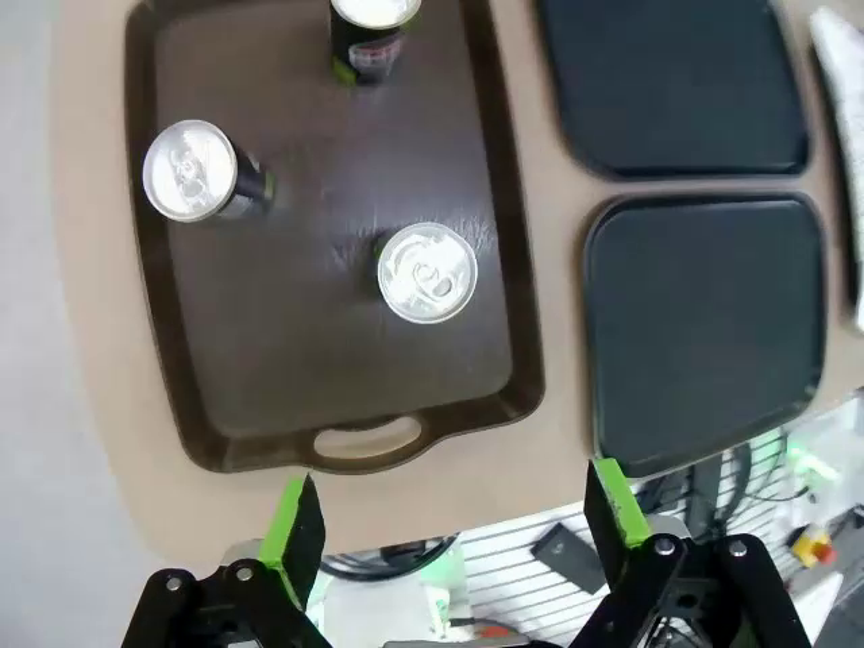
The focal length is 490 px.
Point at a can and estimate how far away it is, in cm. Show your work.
Location: (427, 263)
Edges: (377, 273), (477, 273)
Size in the image = 477 - 377 = 100 px
Real size ≈ 5.2 cm
Depth = focal length × real size / size in the image = 490 × 5.2 / 100 = 25.5 cm
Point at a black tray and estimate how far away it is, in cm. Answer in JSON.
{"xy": [706, 300], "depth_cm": 42.0}
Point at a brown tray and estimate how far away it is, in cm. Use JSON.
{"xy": [284, 347], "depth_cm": 36.1}
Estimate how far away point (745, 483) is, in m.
0.667
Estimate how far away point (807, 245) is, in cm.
43.6
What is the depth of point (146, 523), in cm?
37.4
